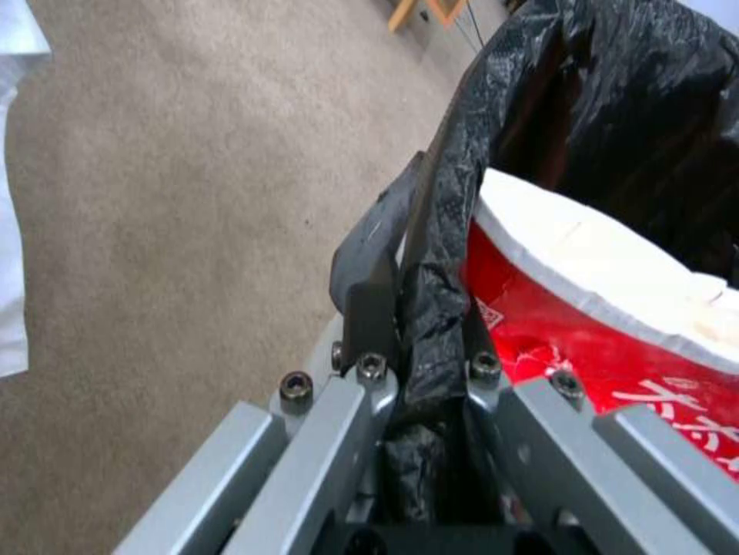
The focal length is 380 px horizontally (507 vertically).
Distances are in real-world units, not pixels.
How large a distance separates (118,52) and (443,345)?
27.29 inches

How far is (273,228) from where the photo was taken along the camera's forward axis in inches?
25.49

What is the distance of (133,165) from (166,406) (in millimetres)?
266

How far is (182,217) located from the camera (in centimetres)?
54.4

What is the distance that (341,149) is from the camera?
34.16 inches

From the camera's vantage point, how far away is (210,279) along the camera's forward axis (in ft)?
1.758

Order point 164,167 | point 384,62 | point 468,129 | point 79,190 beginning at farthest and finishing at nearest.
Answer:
point 384,62, point 164,167, point 79,190, point 468,129

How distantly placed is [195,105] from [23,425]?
0.433m

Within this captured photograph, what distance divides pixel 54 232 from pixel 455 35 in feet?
6.277

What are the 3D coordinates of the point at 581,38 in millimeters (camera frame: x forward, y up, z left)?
(127, 61, -72)

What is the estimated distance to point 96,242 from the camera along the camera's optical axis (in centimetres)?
45.7

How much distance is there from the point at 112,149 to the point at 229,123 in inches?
8.10

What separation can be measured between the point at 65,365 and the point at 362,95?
83.1 cm

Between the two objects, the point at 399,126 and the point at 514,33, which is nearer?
the point at 514,33

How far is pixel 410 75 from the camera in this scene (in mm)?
1317

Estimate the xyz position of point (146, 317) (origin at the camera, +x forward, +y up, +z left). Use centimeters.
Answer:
(46.2, -3.8, 27.9)

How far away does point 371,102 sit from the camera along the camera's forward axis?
1045 millimetres

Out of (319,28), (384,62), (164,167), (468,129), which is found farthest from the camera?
(384,62)

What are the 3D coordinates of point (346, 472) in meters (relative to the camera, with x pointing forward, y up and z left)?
(0.071, -0.028, 0.004)

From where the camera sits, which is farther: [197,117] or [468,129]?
[197,117]

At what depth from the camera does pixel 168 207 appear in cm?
53.6

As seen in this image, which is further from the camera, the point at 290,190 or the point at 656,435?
the point at 290,190

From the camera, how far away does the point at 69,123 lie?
0.487 metres
